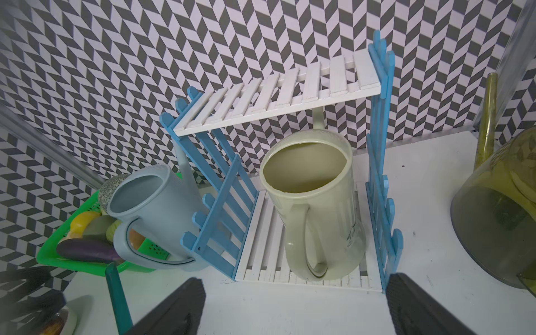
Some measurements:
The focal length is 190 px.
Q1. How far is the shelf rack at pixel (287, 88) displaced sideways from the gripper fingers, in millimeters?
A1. 10 to the right

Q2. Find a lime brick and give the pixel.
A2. not in frame

